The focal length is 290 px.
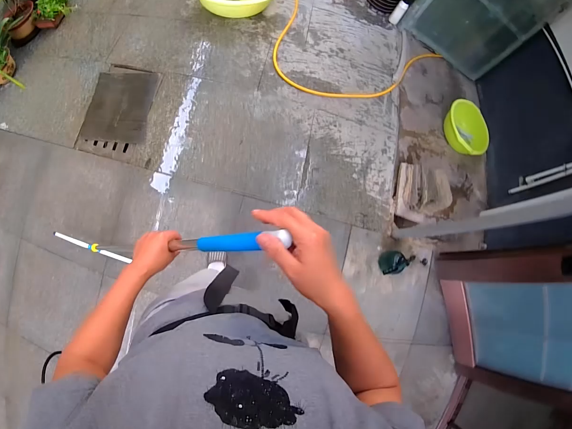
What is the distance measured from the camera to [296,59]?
1638 millimetres

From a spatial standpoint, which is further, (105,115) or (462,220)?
(462,220)

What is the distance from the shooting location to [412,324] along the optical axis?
5.072 feet

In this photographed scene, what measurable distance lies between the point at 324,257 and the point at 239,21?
1868mm

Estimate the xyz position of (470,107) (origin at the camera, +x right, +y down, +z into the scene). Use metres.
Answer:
(1.422, -0.742, 1.738)

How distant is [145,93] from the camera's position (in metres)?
1.485

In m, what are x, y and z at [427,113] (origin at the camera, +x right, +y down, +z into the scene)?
(1.031, -0.679, 1.793)

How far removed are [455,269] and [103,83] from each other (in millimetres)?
2497

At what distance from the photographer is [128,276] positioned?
1.476 ft

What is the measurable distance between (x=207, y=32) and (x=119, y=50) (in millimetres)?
599

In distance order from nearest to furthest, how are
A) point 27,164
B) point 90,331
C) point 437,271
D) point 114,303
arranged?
point 90,331, point 114,303, point 27,164, point 437,271

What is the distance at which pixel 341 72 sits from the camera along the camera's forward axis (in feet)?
5.494

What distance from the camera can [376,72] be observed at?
1.770 metres

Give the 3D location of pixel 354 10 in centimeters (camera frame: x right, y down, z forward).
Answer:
(62.0, -155.6, 181.6)

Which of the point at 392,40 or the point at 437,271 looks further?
the point at 392,40

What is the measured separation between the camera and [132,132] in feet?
4.494

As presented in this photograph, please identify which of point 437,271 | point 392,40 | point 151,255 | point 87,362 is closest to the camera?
point 87,362

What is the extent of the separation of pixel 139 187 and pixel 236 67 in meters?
0.902

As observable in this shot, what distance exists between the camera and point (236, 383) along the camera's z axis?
0.250 m

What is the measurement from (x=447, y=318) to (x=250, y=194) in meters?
1.442

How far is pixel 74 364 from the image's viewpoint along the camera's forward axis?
299 mm

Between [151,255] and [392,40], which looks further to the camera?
[392,40]

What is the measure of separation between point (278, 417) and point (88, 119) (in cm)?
175.5
